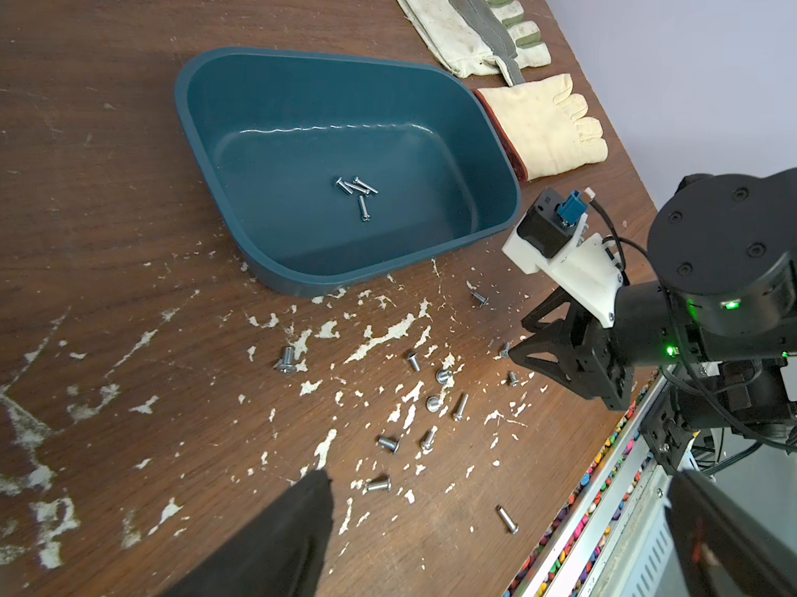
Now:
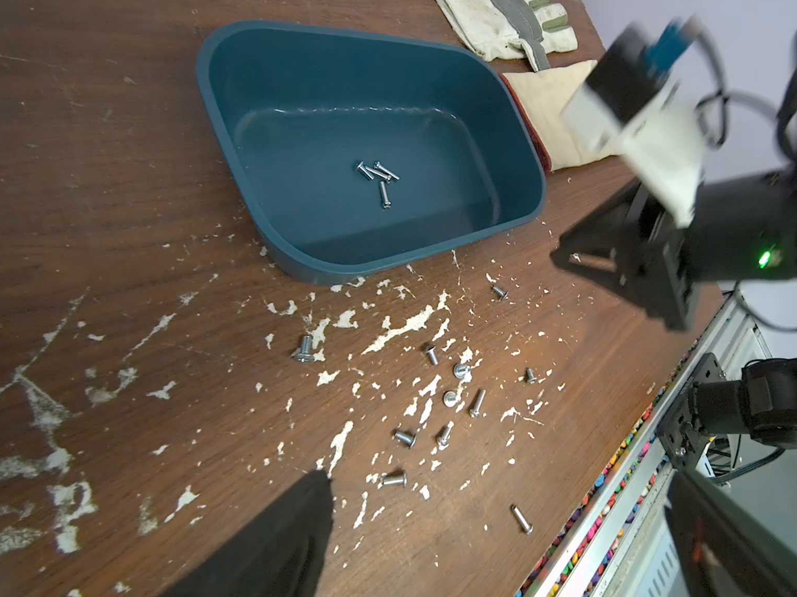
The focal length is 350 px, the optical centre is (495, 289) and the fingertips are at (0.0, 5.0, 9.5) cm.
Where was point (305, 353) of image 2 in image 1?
[287, 364]
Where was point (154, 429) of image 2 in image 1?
[137, 443]
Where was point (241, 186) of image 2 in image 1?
[220, 205]
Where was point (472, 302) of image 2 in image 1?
[453, 309]
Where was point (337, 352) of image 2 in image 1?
[319, 362]
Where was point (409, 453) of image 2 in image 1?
[393, 459]
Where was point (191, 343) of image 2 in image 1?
[173, 358]
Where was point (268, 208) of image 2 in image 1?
[247, 225]
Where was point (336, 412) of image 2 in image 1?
[319, 421]
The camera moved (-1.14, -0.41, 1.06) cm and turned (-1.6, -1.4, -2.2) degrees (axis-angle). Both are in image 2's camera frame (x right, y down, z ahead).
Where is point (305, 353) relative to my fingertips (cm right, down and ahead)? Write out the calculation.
In image 1: (287, 364)
Lens distortion: small
Corrected for the turn = (287, 364) rotated by (1.6, 1.4, 2.2) degrees = (297, 345)
Parallax in x = 297 - 305 = -8 px, too small to triangulate
Depth: about 23.6 cm
Right of the camera: about -12.9 cm
Down from the camera: about 4.0 cm
Offset = (right, down, depth) - fingertips = (-12.9, 4.0, 23.6) - (0.0, 5.0, 9.5) = (-12.9, -1.0, 14.1) cm
Between the fingers? no
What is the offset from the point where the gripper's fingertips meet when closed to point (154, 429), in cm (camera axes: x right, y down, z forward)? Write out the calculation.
In image 1: (137, 443)
Lens distortion: small
Corrected for the turn = (137, 443) rotated by (1.6, 1.4, 2.2) degrees = (153, 415)
Parallax in y = 415 - 429 = -14 px
Pixels from centre = 415 - 289 = 126 px
Depth = (focal length * move down - pixels from centre * move ahead) / parallax = (350 * (-0.41) - 126 * 1.06) / (-14) = (-143.5 - 133.56) / (-14) = -277.06 / (-14) = 19.8 cm
Right of the camera: about -19.4 cm
Down from the camera: about 7.5 cm
Offset = (right, down, depth) - fingertips = (-19.4, 7.5, 19.8) - (0.0, 5.0, 9.5) = (-19.4, 2.5, 10.3) cm
Between the fingers? no
